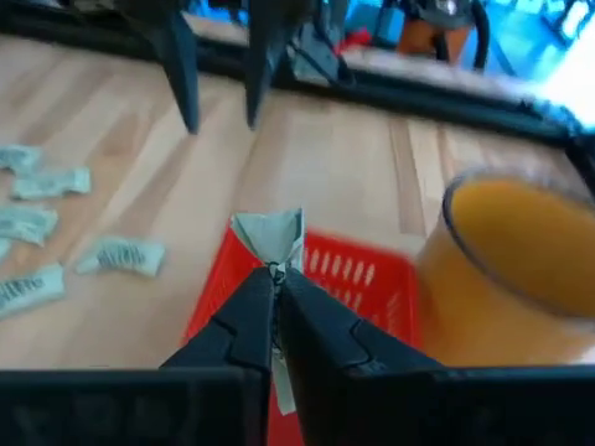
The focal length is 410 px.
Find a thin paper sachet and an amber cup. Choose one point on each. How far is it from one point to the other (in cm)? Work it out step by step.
Thin paper sachet: at (4, 297), depth ≈ 24.5 cm
Amber cup: at (529, 266), depth ≈ 25.8 cm
Difference in the image plane ≈ 33.1 cm
Depth difference = 25.8 - 24.5 = 1.3 cm
Distance = √(difference in the image plane² + depth difference²) = √(33.1² + 1.3²) = 33.1 cm
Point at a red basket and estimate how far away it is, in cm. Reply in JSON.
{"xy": [365, 274], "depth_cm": 25.2}
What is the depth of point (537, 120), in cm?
47.6
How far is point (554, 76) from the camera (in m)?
2.753
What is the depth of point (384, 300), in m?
0.250
